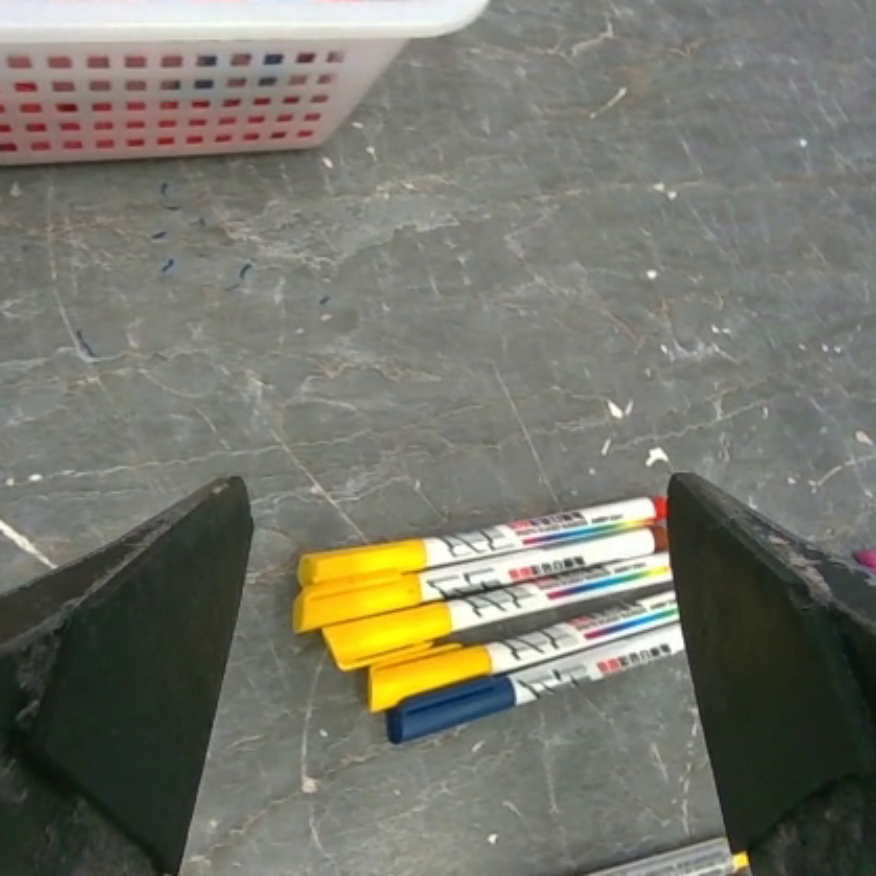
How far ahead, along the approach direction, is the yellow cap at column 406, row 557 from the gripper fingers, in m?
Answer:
0.051 metres
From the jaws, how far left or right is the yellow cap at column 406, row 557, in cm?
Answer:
Left by 1.8 centimetres
